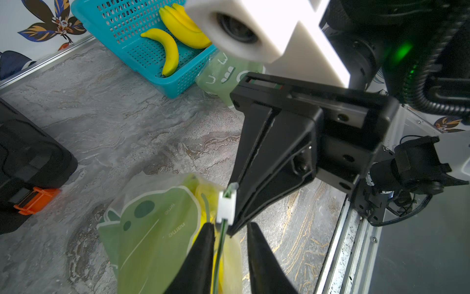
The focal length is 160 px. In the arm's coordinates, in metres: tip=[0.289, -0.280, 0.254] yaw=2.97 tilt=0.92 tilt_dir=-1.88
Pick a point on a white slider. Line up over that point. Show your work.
White slider: at (226, 207)
Where the gripper would land: (231, 232)
Offset right in the picture ≈ -0.004 m
Offset up in the picture ≈ 0.011 m
Picture right, in the arm's axes = (cos(yaw), sin(yaw)) = (cos(2.97), sin(2.97)) = (-0.985, 0.171)
Picture up, in the arm's axes = (-sin(yaw), cos(yaw)) = (-0.171, -0.985)
Move = offset right × picture right + offset up × picture up = -0.004 × (-0.985, 0.171) + 0.011 × (-0.171, -0.985) = (0.002, -0.012) m
New position = tip + move = (0.289, -0.280) + (0.002, -0.012) = (0.291, -0.292) m
Distance to move = √(0.002² + (-0.012)²) = 0.012 m
Lined up before the move (within 0.02 m)? 0.012 < 0.02, so yes
